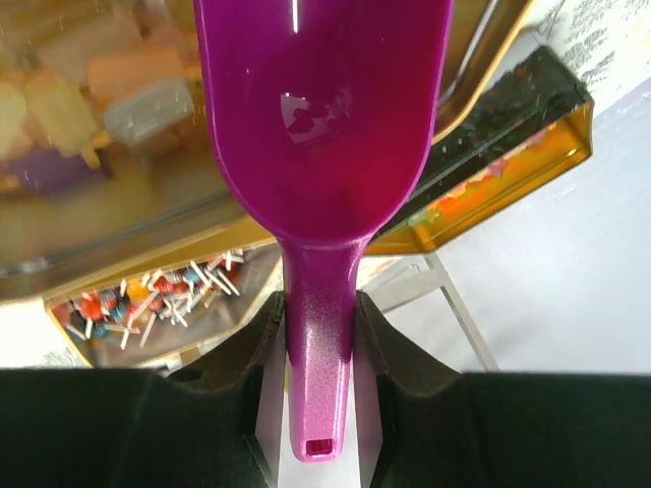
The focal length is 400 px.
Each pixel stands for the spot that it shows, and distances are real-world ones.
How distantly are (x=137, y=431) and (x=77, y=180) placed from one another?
0.15 meters

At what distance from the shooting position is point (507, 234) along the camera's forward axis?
586 mm

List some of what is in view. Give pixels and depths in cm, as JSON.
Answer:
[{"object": "gummies", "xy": [92, 92], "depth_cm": 12.2}, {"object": "magenta scoop", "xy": [326, 122], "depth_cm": 11.0}]

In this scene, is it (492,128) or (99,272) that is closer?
(99,272)

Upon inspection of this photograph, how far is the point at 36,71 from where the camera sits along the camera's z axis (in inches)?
4.23

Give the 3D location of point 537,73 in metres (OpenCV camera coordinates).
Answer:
(0.116, -0.096, 0.217)

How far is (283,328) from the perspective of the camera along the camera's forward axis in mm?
110

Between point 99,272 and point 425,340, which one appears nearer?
point 99,272

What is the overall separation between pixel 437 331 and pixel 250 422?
670mm

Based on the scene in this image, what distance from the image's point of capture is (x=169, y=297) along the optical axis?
1.011 ft

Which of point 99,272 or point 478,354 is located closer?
point 99,272

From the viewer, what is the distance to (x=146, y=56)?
0.12 m

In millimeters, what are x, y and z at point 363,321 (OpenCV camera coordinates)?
(10, 20, 109)

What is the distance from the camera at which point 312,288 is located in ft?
0.38

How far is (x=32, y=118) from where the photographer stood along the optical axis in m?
0.12

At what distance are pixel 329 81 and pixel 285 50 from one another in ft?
0.05

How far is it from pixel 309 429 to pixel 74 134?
5.10 inches

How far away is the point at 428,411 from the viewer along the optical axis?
4.5 cm
